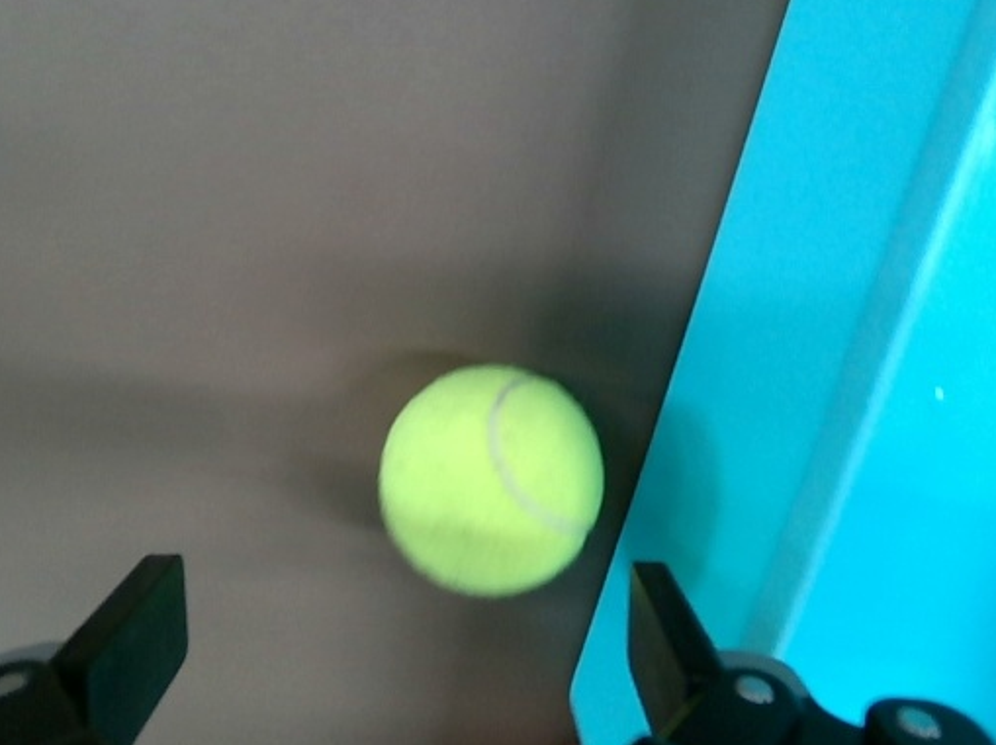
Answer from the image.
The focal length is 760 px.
The tennis ball located at [494, 478]: how wide? Report lengths in centimeters. Leave out the unit.
6.9
Quick one: depth of the tennis ball located at [494, 478]? Report lengths in centimeters. Leave out the unit.
21.5
